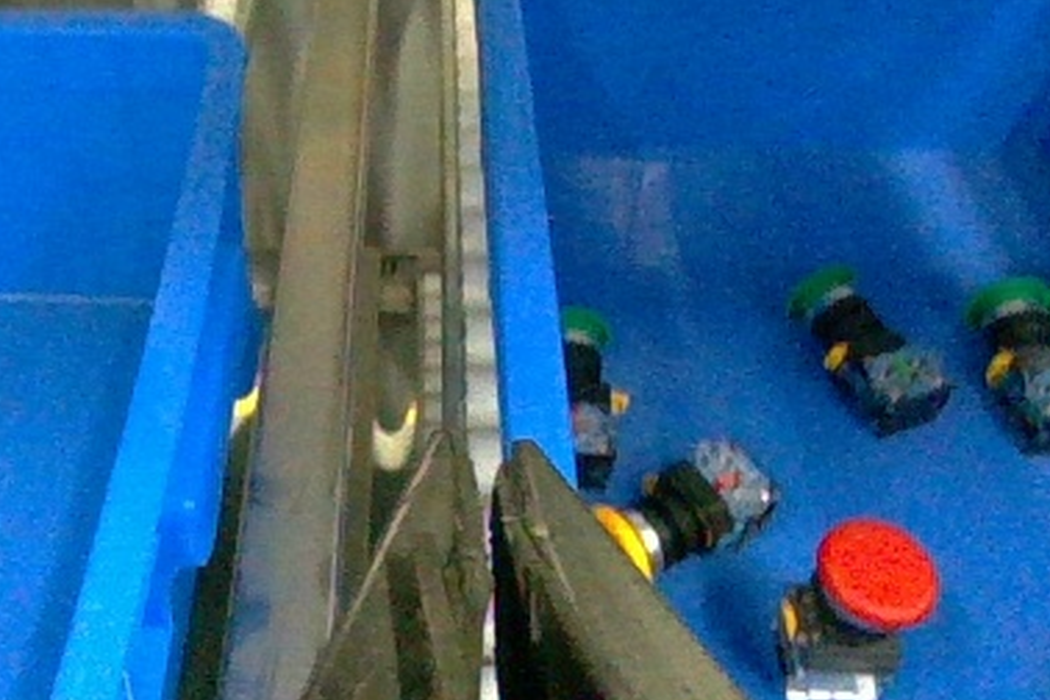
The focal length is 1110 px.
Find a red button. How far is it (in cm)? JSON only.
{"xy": [873, 570], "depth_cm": 38.8}
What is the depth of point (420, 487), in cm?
9.0
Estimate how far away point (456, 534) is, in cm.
8.4
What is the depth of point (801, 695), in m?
0.393
